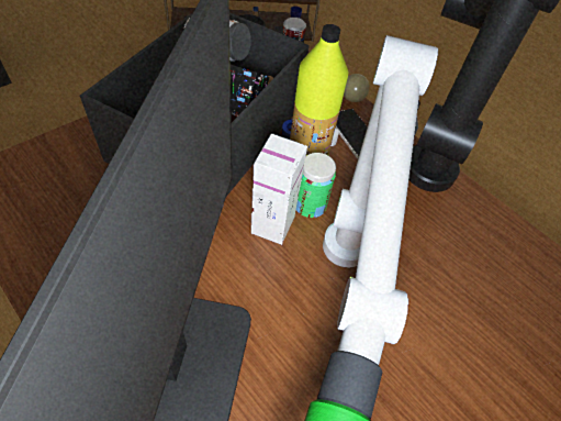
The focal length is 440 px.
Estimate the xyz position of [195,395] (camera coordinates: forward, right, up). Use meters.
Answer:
(0.657, -0.126, -0.276)

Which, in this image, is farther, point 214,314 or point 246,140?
point 246,140

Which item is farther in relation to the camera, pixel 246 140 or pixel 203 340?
pixel 246 140

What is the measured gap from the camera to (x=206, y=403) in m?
0.651

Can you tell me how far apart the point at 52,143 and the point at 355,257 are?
0.667m

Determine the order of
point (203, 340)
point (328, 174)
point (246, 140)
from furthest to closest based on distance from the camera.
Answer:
point (246, 140) → point (328, 174) → point (203, 340)

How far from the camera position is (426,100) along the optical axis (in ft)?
7.338

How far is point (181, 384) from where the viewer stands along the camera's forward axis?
2.181 feet

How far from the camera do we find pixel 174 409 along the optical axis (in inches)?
25.33

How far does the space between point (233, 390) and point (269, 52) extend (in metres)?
0.704

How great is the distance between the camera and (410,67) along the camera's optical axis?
598 millimetres

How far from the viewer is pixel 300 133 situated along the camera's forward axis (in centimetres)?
86.2

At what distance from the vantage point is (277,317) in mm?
748

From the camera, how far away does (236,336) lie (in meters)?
0.713

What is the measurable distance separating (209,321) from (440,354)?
39.4 cm

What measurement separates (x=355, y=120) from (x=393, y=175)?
19.75 inches

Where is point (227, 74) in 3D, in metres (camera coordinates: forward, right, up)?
(0.571, -0.068, 0.175)
